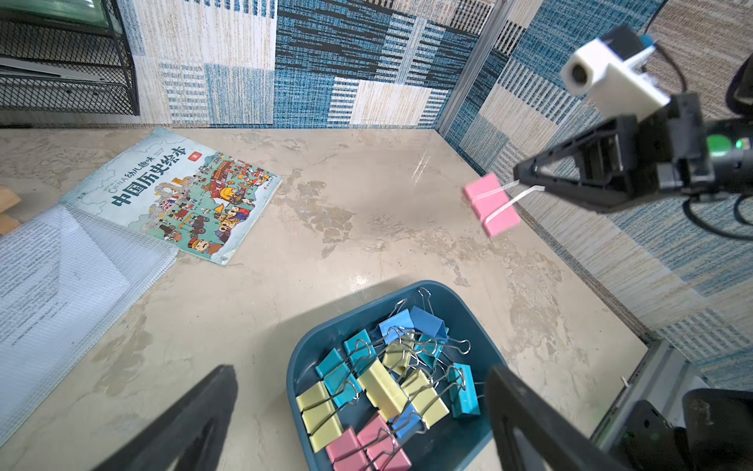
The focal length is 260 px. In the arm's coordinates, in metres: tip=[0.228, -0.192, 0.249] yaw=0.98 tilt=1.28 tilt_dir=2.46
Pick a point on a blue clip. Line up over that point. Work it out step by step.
Blue clip: at (464, 399)
Where the gripper would land: (302, 452)
Gap right in the image: about 0.189 m
Gap up in the image: about 0.057 m
Image right, in the arm's axes = (cos(yaw), sin(yaw)) = (cos(0.98), sin(0.98)) = (0.557, 0.830)
Image up, in the arm's axes = (-sin(yaw), cos(yaw)) = (-0.830, 0.557)
Move = gap right * image right + gap up * image up = 0.189 * (0.557, 0.830) + 0.057 * (-0.830, 0.557) = (0.058, 0.189) m
Target = tip + move = (0.228, -0.192) + (0.058, 0.189) = (0.286, -0.003) m
Distance to move = sqrt(0.058^2 + 0.189^2) = 0.198 m
Lined up to begin with (within 0.02 m)? 0.198 >= 0.02, so no
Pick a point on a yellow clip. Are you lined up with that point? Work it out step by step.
Yellow clip: at (385, 395)
Where the gripper would land: (302, 452)
Gap right in the image: about 0.082 m
Gap up in the image: about 0.050 m
Image right, in the arm's axes = (cos(yaw), sin(yaw)) = (cos(0.98), sin(0.98)) = (0.557, 0.830)
Image up, in the arm's axes = (-sin(yaw), cos(yaw)) = (-0.830, 0.557)
Move = gap right * image right + gap up * image up = 0.082 * (0.557, 0.830) + 0.050 * (-0.830, 0.557) = (0.004, 0.096) m
Target = tip + move = (0.228, -0.192) + (0.004, 0.096) = (0.232, -0.096) m
Distance to move = sqrt(0.004^2 + 0.096^2) = 0.096 m
Lined up (within 0.02 m)? 0.096 >= 0.02, so no
